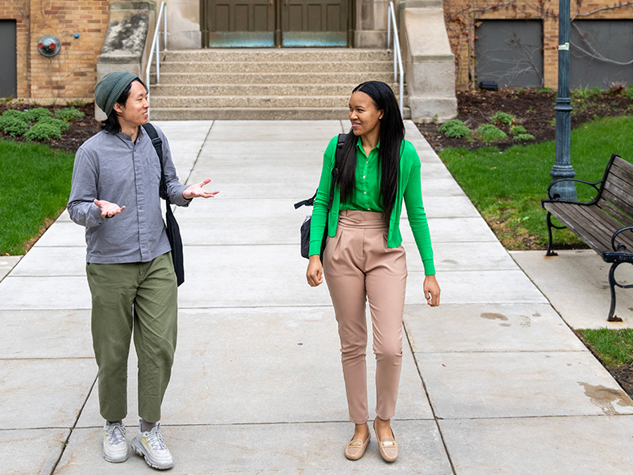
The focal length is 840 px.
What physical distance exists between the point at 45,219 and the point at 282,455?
18.1 ft

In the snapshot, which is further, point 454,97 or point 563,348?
point 454,97

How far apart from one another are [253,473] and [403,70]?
11358 mm

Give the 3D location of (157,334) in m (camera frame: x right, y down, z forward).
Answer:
(-0.77, 0.47, 4.06)

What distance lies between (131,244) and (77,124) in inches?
388

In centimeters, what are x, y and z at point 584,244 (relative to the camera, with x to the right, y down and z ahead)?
(257, 7, 807)

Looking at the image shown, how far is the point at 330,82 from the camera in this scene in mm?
14705

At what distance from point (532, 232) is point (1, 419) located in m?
5.45

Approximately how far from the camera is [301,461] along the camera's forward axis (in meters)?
4.21

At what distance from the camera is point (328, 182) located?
416 centimetres

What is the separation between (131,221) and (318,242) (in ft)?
3.03

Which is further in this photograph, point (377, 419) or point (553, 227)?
point (553, 227)

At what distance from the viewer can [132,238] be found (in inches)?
159

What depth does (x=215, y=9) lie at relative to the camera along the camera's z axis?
1674 cm

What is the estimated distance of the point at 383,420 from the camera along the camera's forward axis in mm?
4207

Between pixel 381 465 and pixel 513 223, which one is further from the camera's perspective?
pixel 513 223

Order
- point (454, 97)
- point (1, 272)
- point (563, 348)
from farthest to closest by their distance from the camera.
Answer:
point (454, 97) → point (1, 272) → point (563, 348)

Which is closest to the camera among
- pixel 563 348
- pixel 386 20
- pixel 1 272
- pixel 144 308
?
pixel 144 308

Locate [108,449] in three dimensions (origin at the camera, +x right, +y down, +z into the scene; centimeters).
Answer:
(-105, 107, 422)

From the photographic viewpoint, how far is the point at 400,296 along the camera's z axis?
4.09m

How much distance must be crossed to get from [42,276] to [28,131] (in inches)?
220

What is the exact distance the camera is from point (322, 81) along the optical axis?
14727 millimetres

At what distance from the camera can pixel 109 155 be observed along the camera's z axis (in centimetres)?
400
